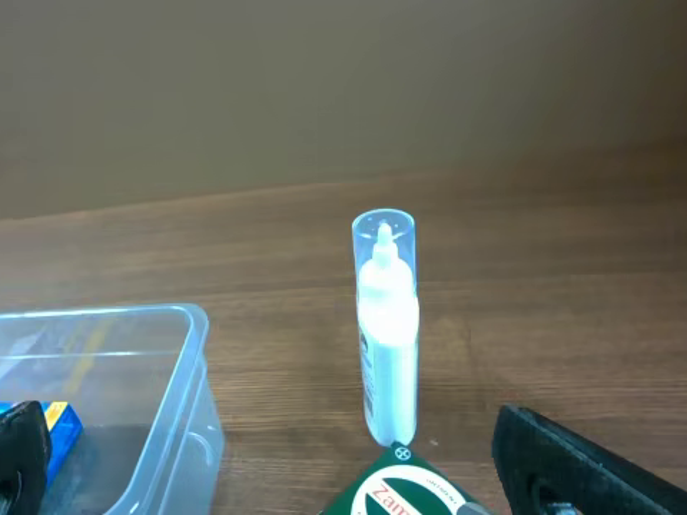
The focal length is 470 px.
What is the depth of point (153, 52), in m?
0.534
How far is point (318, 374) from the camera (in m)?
0.332
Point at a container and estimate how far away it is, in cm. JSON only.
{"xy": [110, 359], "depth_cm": 29.6}
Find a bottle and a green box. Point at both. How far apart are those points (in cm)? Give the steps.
Bottle: at (384, 226), depth ≈ 21.1 cm
Green box: at (400, 487), depth ≈ 22.3 cm
Difference in the image plane ≈ 12.5 cm
Depth difference = 22.3 − 21.1 = 1.2 cm
Distance = √(difference in the image plane² + depth difference²) = √(12.5² + 1.2²) = 12.6 cm
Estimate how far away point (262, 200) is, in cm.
59.0
